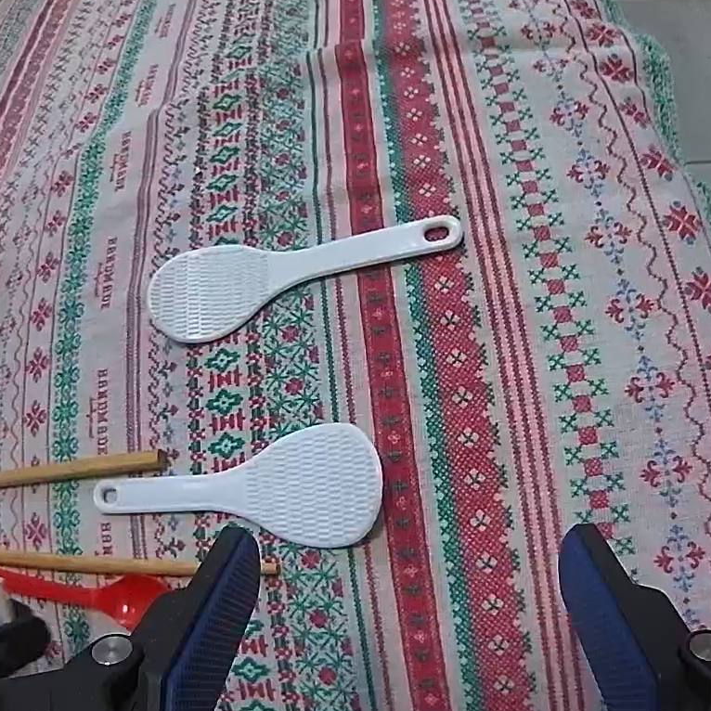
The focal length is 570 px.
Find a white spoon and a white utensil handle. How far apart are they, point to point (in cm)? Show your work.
White spoon: pixel (204, 291), depth ≈ 23.5 cm
White utensil handle: pixel (400, 240), depth ≈ 22.2 cm
Gap in the image plane ≈ 8.7 cm
Depth gap = 23.5 − 22.2 = 1.3 cm
Distance = √(gap in the image plane² + depth gap²) = √(8.7² + 1.3²) = 8.8 cm
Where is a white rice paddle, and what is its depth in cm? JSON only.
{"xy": [313, 488], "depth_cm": 20.7}
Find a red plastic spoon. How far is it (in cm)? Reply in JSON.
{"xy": [127, 597], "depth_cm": 20.9}
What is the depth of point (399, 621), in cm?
19.2
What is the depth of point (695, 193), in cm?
20.5
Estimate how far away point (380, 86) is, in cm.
24.7
